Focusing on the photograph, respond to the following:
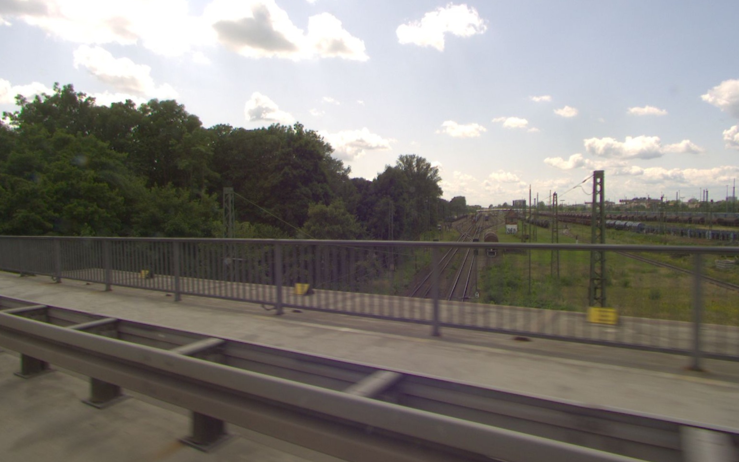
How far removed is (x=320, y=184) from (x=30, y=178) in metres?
35.7

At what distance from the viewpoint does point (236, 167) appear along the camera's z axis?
2705 inches

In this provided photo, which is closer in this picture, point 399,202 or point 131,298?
point 131,298

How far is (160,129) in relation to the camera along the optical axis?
60.1 m

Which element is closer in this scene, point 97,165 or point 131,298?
point 131,298

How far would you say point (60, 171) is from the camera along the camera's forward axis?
3604cm

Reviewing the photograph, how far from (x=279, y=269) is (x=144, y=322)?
1.92m

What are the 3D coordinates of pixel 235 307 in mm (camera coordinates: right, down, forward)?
(-1994, 1101, 7062)

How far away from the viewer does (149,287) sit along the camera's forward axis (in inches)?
374

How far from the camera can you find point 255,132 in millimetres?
68978

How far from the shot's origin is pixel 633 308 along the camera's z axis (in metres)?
45.1

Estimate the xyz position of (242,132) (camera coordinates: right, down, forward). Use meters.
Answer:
(-18.66, -13.94, 69.34)

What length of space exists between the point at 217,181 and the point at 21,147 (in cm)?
2955

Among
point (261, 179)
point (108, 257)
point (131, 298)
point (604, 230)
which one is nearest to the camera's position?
point (131, 298)

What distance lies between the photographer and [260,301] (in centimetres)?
658

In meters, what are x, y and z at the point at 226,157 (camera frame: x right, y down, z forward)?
(-20.85, -10.26, 68.95)

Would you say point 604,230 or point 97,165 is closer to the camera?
point 604,230

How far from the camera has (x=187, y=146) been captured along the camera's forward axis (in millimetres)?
57055

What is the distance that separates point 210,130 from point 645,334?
199ft

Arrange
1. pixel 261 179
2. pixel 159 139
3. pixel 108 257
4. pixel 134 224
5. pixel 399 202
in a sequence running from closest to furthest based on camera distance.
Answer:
pixel 108 257, pixel 134 224, pixel 159 139, pixel 261 179, pixel 399 202

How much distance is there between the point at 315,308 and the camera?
238 inches

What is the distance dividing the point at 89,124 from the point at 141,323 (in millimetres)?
58305

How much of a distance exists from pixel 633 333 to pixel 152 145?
5475 cm
